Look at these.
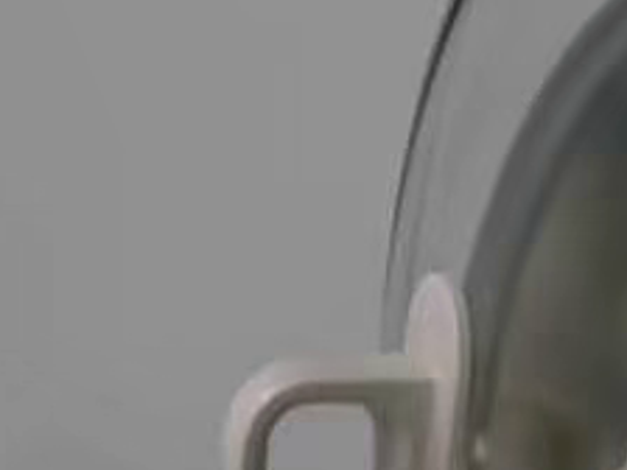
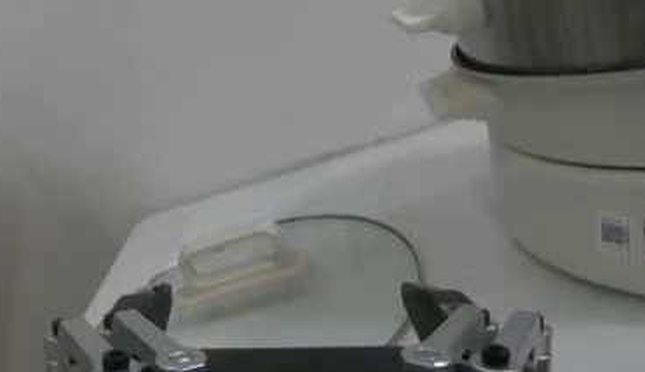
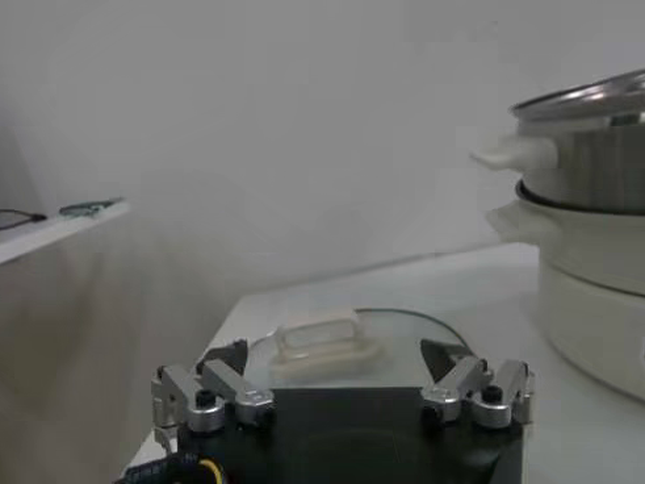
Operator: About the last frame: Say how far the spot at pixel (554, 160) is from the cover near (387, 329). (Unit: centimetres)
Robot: 27.2
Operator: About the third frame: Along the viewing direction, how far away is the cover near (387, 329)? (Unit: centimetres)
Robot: 50.8
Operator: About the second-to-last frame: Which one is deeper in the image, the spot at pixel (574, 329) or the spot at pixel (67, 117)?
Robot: spot at pixel (67, 117)
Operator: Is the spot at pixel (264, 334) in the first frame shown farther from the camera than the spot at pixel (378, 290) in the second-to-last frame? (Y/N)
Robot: Y.
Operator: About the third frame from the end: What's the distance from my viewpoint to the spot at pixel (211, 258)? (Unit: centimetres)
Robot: 52.9
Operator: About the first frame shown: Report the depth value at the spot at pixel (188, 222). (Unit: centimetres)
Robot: 52.8
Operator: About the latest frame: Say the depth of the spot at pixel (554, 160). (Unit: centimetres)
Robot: 30.7
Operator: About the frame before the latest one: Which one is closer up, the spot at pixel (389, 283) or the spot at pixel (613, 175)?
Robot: spot at pixel (613, 175)
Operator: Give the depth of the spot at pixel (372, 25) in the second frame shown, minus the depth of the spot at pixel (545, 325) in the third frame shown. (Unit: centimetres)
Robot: 30.4
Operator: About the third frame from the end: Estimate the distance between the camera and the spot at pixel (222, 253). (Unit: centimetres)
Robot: 53.0
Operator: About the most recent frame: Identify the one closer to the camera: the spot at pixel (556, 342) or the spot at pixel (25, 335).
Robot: spot at pixel (556, 342)
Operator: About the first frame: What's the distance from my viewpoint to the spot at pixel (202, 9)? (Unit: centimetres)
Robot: 53.4
